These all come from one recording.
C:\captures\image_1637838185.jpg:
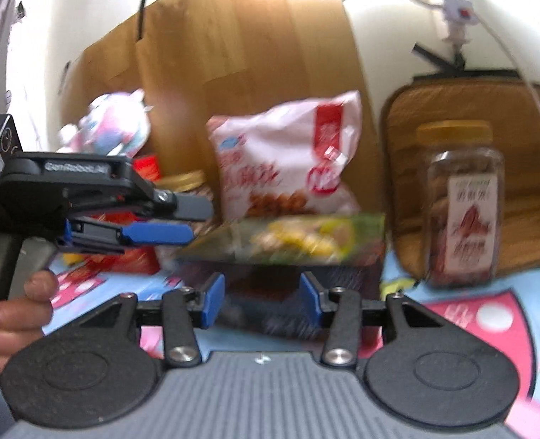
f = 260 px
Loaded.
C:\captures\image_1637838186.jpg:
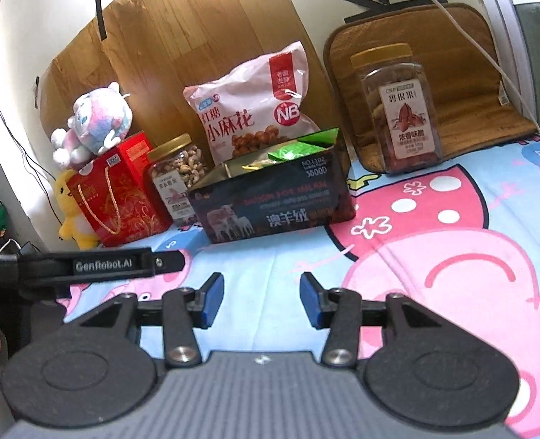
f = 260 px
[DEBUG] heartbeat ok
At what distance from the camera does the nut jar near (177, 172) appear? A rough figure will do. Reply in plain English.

That's 44 centimeters.

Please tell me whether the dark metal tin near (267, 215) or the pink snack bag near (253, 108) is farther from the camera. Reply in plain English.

The pink snack bag lies farther out.

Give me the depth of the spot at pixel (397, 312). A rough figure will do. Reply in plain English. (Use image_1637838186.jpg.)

I'd say 8 centimeters.

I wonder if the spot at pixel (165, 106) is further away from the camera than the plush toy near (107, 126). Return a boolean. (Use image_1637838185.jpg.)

true

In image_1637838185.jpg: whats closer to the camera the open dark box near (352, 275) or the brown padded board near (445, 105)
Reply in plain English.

Should be the open dark box.

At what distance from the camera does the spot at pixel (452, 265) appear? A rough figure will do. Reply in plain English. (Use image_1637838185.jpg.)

22 centimeters.

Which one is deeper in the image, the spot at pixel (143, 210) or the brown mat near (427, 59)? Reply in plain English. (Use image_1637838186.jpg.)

The spot at pixel (143, 210) is further away.

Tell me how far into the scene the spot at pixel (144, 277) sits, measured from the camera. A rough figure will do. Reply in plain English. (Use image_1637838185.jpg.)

42 centimeters or so.

